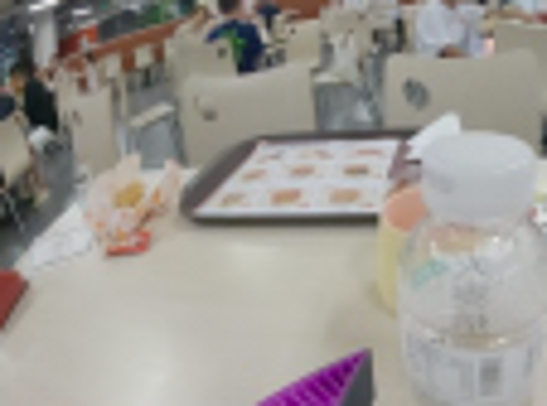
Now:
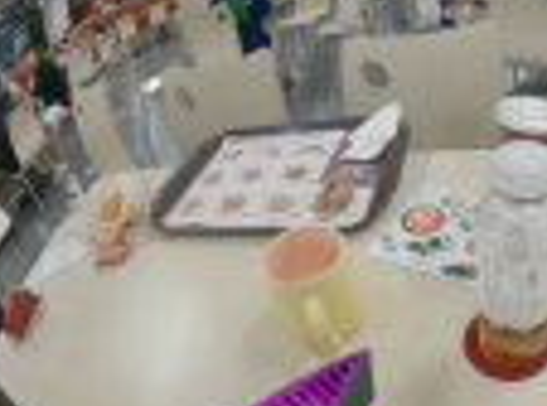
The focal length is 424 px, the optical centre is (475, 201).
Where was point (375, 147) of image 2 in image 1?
[441, 150]
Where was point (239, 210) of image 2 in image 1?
[295, 201]
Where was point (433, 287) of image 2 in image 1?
out of view
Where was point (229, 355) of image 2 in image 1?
[314, 344]
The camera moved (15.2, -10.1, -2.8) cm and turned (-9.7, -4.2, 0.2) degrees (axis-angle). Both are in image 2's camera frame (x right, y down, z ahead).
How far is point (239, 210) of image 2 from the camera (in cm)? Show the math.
In image 1: (295, 201)
Lens distortion: too large to triangulate
Depth by eye ≈ 56.3 cm
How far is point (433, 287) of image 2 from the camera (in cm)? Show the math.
In image 1: out of view, so can't triangulate
Depth by eye ≈ 45.3 cm
